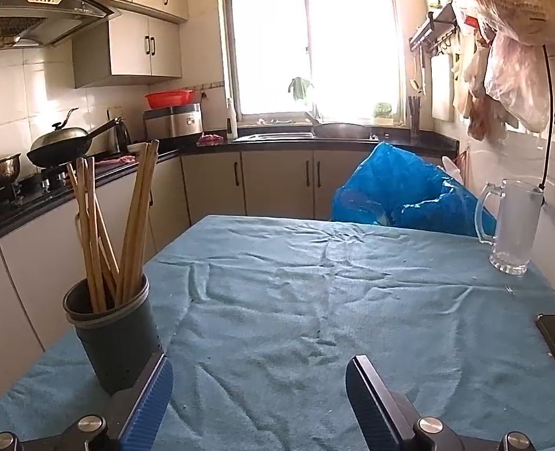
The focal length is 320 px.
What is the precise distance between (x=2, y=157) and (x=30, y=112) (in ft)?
0.95

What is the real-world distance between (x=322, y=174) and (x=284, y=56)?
1.03m

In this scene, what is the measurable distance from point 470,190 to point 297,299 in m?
1.11

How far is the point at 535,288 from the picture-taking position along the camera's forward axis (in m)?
0.40

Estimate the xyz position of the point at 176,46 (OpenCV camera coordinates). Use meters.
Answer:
(-0.679, -1.300, 1.964)

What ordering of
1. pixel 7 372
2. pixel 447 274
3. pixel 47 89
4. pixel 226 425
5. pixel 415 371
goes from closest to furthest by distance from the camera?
pixel 226 425 < pixel 415 371 < pixel 447 274 < pixel 7 372 < pixel 47 89

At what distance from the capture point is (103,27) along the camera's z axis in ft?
4.29

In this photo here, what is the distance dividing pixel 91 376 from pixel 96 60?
1747 mm

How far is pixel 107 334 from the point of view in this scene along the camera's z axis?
22.2 cm

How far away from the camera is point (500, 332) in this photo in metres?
0.32

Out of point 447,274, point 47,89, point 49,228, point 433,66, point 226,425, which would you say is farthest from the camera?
point 433,66

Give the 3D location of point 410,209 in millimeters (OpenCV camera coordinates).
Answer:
(292, -42, 671)

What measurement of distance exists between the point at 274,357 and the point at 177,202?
153.0cm

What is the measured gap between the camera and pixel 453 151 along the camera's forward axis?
1.34 meters

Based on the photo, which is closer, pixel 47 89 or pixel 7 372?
pixel 7 372

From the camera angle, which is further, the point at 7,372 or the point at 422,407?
the point at 7,372

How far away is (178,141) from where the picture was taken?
170.3 cm

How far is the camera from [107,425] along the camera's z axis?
0.07 m

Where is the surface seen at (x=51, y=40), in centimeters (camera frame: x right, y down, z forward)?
(-112.2, -102.5, 115.4)

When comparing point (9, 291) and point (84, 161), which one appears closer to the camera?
point (84, 161)

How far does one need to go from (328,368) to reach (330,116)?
6.550 ft

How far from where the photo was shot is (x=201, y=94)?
2.11 metres

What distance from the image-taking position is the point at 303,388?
0.876 ft
